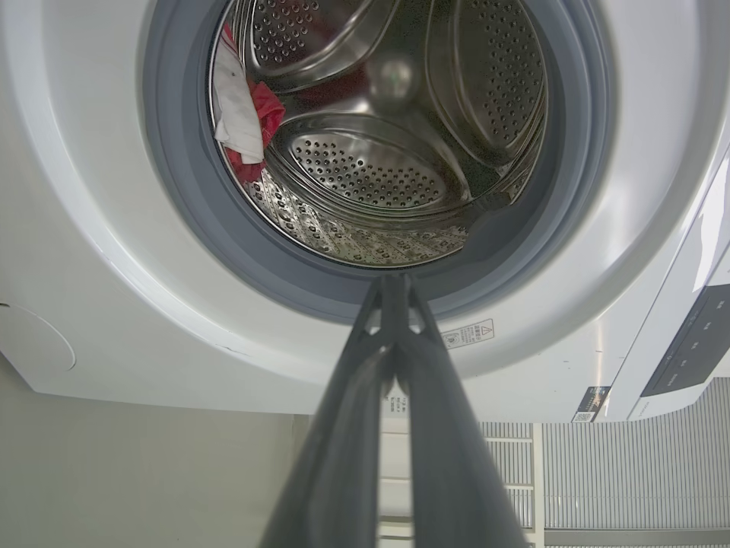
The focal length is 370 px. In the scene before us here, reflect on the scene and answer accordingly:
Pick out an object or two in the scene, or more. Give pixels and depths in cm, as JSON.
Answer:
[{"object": "steel drum", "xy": [388, 151], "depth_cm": 68.2}, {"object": "clothes", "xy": [244, 115], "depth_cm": 40.5}]

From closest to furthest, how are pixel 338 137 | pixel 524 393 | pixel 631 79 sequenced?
pixel 631 79 < pixel 524 393 < pixel 338 137

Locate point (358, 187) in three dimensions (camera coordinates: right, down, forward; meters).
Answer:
(-0.012, -0.165, 0.715)

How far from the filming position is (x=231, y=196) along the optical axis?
0.37 m

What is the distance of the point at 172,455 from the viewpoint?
2.696 ft

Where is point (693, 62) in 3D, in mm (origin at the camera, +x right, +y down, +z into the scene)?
(208, -134, 206)

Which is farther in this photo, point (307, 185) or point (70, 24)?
point (307, 185)

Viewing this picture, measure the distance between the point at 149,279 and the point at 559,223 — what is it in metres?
0.37

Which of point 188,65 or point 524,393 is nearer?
point 188,65

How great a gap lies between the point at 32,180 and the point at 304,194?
43.3 centimetres

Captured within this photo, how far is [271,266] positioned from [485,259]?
0.21 meters

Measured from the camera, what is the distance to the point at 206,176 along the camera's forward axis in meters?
0.33

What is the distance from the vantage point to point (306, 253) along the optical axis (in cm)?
41.6

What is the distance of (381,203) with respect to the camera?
2.404 feet

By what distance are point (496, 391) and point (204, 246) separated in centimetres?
31.2

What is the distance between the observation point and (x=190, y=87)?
0.938 ft

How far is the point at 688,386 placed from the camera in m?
0.36

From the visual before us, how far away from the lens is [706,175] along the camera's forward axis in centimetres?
23.1
